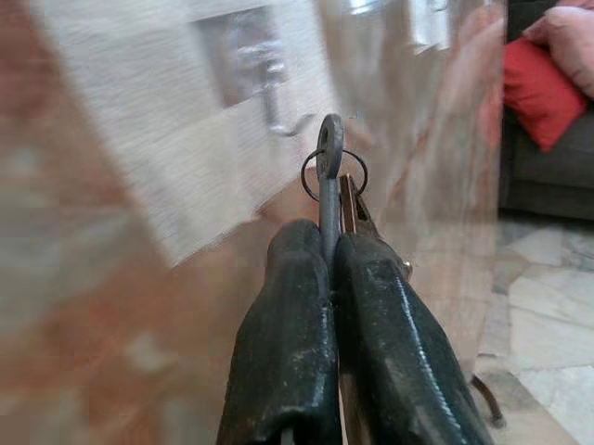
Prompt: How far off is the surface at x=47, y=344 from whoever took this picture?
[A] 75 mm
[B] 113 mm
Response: [A]

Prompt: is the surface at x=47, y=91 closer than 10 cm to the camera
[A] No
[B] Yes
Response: [B]

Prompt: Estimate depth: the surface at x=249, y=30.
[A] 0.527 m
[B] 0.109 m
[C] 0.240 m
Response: [B]

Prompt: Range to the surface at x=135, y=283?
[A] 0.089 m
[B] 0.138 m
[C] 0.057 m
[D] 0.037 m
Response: [A]

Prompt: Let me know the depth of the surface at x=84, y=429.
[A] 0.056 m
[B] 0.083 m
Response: [B]

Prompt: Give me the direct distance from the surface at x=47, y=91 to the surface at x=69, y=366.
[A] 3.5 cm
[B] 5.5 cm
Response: [B]

